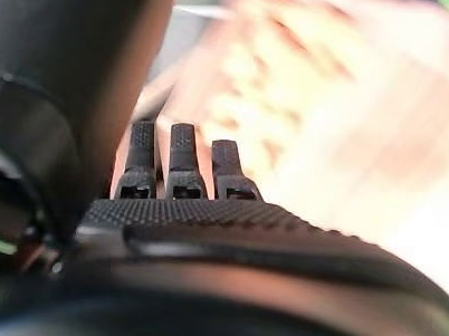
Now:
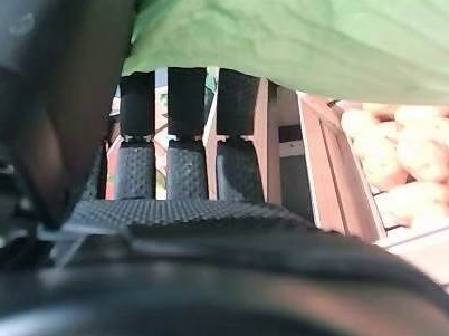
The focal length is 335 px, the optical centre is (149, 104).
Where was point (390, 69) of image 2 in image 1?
out of view
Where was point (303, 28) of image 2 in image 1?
out of view
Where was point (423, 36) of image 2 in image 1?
out of view
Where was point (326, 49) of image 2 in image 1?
out of view
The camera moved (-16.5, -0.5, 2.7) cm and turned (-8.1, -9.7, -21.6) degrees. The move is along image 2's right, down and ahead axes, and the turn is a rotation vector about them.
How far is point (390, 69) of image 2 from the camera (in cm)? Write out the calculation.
Same point in image 1: out of view, so can't triangulate
Depth by eye ≈ 9.6 cm
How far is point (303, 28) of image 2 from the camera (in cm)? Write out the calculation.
Same point in image 1: out of view, so can't triangulate
Depth by eye ≈ 9.6 cm
